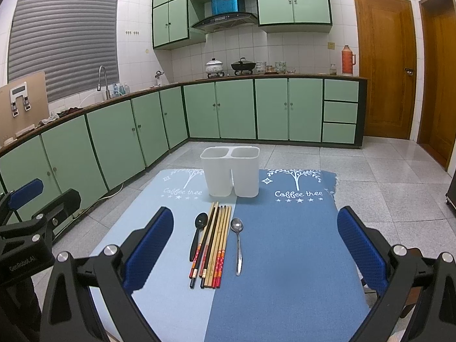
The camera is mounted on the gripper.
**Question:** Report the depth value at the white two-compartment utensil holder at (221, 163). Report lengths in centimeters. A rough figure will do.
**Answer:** 49 cm.

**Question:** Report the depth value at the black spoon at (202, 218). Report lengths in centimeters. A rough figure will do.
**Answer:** 44 cm.

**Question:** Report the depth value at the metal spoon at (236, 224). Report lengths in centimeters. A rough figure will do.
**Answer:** 43 cm.

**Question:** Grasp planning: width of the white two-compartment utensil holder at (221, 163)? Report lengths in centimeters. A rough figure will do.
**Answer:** 14 cm.

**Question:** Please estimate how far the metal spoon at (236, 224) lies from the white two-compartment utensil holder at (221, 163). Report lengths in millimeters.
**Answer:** 157 mm.

